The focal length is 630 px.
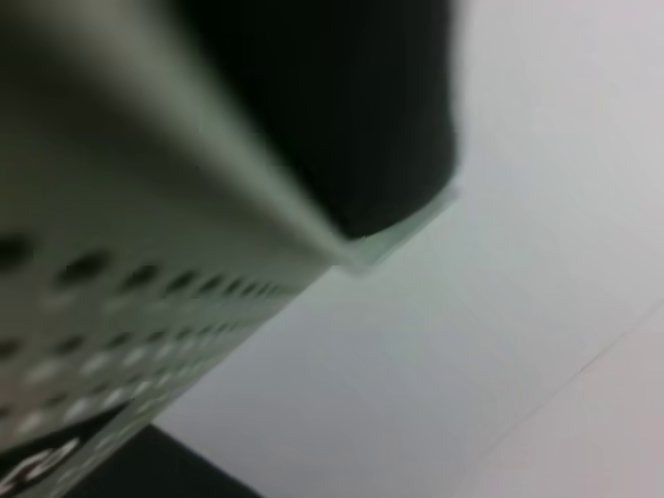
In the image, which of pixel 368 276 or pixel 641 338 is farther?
pixel 641 338

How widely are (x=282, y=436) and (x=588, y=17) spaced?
1.126 ft

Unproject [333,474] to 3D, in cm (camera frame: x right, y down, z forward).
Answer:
(0.6, 16.8, 47.9)

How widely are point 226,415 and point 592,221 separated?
0.299m

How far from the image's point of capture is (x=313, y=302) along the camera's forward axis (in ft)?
1.365

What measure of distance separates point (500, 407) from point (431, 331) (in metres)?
0.111

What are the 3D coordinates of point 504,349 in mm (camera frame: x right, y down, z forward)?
(141, 76, 497)

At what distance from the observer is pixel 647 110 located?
1.488 feet

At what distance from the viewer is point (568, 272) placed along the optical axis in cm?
48.3

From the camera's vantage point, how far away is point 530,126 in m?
0.415

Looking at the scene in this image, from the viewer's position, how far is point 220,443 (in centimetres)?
43.5

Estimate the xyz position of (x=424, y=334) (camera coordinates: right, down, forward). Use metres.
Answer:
(0.073, 0.061, 0.464)

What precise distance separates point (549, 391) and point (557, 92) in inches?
9.97

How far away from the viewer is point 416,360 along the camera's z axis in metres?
0.472

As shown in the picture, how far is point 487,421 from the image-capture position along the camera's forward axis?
523mm

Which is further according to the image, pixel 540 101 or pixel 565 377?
pixel 565 377

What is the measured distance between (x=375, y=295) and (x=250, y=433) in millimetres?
129

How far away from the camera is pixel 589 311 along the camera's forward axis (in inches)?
20.04

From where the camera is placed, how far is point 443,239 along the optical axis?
1.422 feet

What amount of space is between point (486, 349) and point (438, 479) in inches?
4.81
